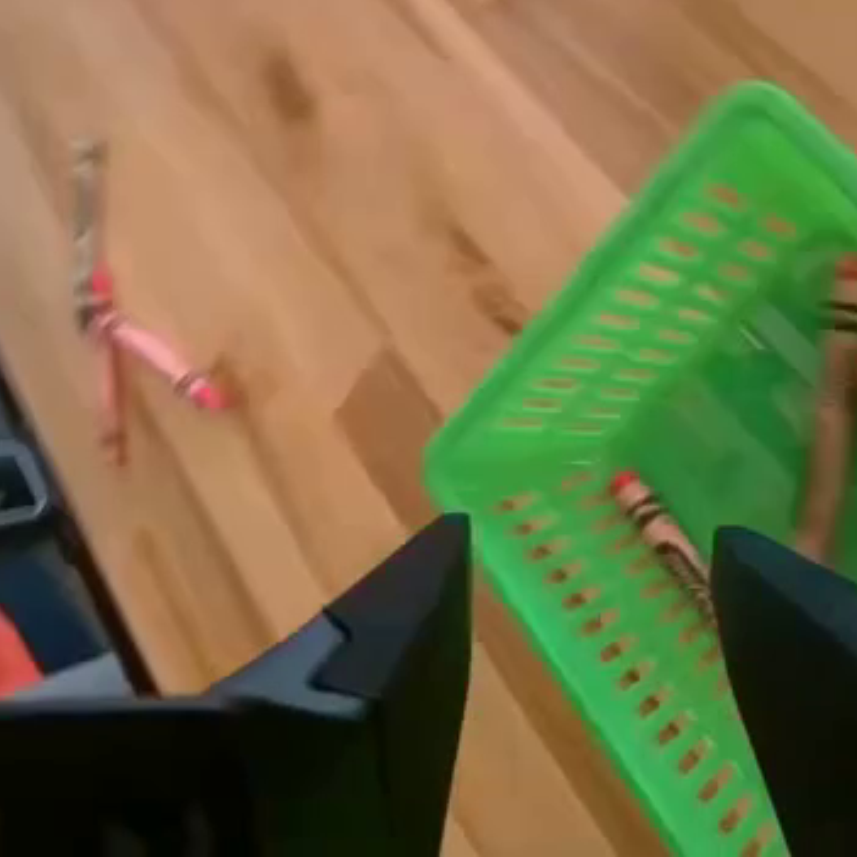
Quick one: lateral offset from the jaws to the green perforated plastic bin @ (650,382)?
right 1.8cm
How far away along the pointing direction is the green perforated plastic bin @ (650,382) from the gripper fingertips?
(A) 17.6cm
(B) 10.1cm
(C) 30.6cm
(B)
